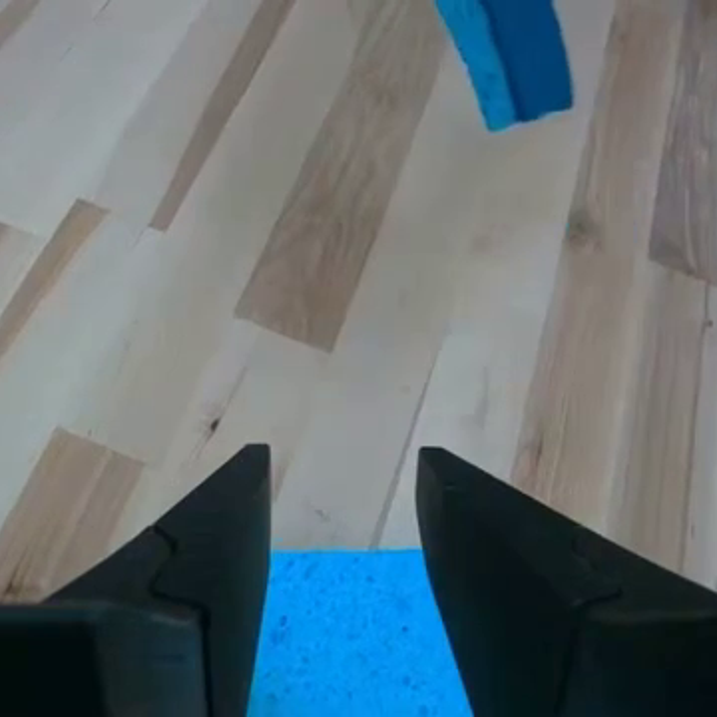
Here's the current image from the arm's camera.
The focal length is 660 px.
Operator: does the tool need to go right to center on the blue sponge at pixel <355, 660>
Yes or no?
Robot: Yes.
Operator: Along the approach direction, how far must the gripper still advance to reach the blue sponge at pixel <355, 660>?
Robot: 76 millimetres.
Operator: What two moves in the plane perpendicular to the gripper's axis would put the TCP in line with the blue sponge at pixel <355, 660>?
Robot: Right 15 millimetres / down 117 millimetres.
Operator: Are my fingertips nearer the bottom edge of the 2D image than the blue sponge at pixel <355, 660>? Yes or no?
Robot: No.
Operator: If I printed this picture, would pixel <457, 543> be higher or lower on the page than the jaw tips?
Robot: Lower.
